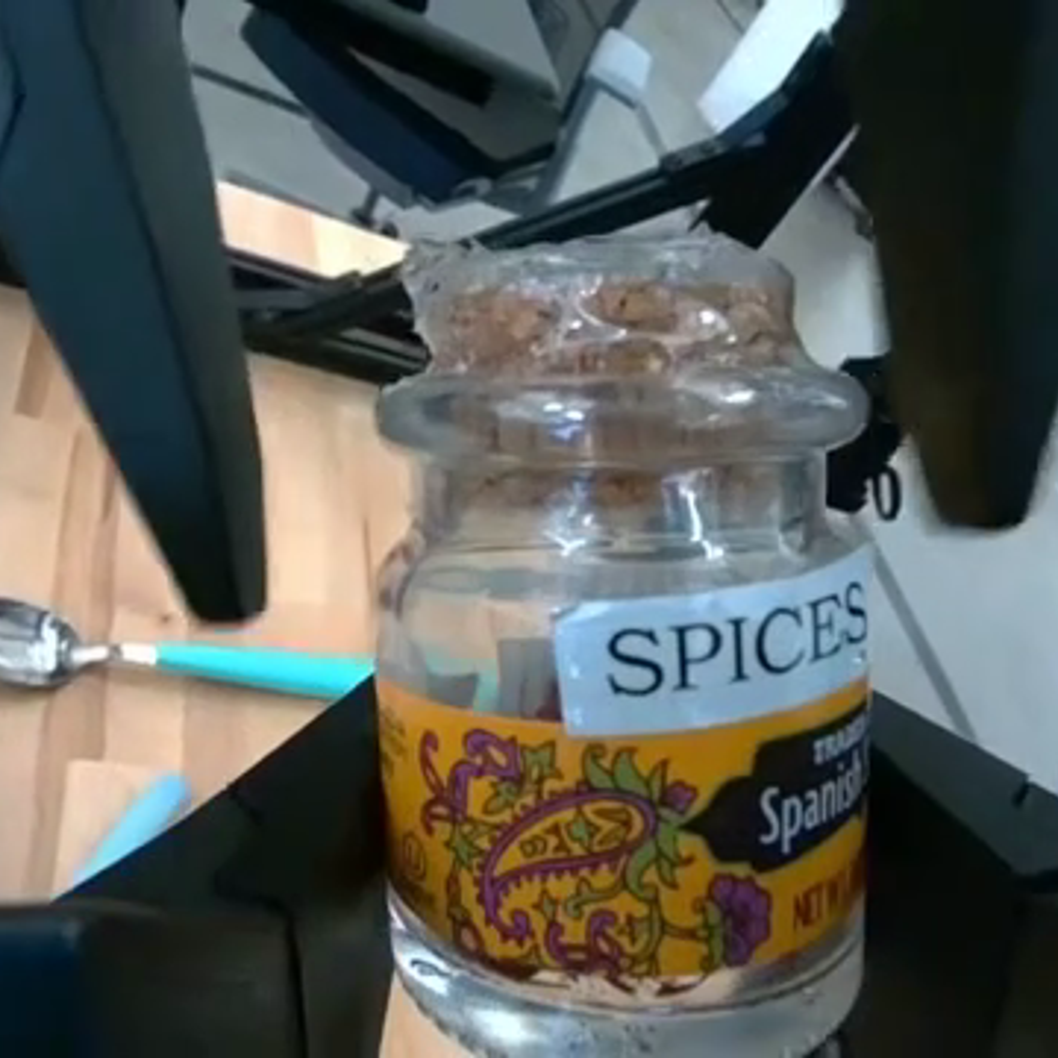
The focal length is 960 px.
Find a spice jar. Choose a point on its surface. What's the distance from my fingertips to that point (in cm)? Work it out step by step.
Where the fingertips would meet: at (593, 704), depth: about 11.0 cm
Spice jar: at (624, 577), depth: about 6.2 cm
Ahead = object depth - fingertip depth = 6.2 - 11.0 = -4.8 cm
Right of the fingertips: about -0.2 cm
Down from the fingertips: about -1.6 cm
Straight-line distance = sqrt(ahead^2 + right^2 + down^2) = sqrt((-4.8)^2 + (-0.2)^2 + (-1.6)^2) = 5.1 cm
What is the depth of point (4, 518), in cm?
42.5
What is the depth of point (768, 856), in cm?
6.7
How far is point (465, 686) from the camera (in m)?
0.066
